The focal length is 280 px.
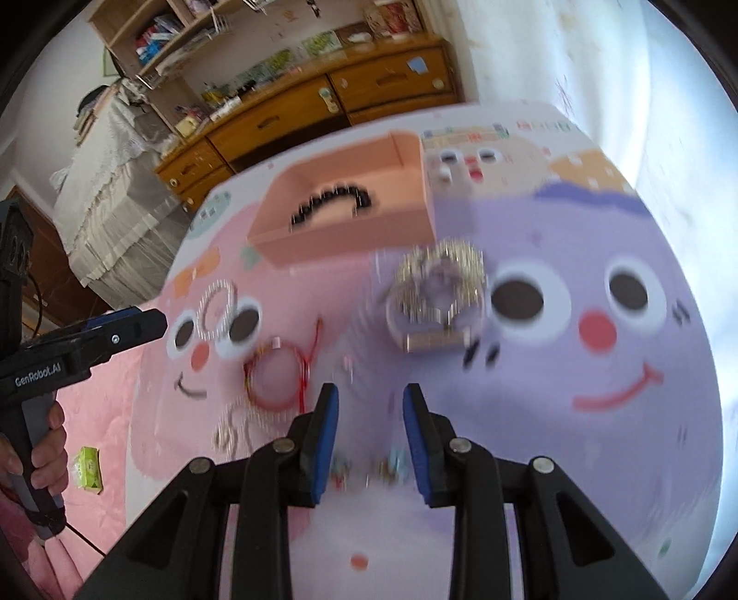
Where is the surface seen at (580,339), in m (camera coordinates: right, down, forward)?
(0.145, 0.014, 0.155)

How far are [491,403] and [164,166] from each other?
4.337ft

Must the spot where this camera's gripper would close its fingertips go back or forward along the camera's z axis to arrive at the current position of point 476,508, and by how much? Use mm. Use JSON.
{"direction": "back", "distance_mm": 78}

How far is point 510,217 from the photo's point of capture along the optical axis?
217 mm

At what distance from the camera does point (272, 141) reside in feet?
2.625

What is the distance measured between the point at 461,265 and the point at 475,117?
0.289 m

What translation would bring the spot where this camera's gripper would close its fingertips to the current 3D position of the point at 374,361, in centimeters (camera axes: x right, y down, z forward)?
(0.2, -0.5, 7.2)

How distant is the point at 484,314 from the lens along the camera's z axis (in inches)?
7.44

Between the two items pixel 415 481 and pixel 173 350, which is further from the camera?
pixel 173 350

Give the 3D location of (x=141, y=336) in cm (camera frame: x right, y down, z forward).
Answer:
(-13.8, 1.1, 13.0)

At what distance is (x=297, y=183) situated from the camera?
31.3cm

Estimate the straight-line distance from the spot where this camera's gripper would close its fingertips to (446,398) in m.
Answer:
0.067

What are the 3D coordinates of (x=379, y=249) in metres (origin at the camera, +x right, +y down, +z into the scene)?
(0.008, -0.059, 0.242)

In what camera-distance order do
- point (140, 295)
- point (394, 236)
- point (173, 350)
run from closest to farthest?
point (394, 236) → point (173, 350) → point (140, 295)

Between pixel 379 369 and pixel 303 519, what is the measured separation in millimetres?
127

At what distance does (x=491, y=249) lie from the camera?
0.210m

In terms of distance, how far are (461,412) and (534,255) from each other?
0.441 feet

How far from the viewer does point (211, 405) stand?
0.235 meters

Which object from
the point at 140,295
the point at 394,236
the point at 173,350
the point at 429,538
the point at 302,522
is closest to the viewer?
the point at 429,538

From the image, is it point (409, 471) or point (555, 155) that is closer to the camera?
point (409, 471)

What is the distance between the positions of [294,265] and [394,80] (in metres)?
0.721

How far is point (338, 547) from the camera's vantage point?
0.146 metres

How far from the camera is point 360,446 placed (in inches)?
6.96

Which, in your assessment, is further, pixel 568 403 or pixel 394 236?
pixel 394 236

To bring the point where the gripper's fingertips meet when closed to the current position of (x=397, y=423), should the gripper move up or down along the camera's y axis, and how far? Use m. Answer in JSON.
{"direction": "down", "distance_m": 0.033}

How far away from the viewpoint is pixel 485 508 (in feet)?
0.165

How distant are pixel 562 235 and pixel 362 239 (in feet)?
0.573
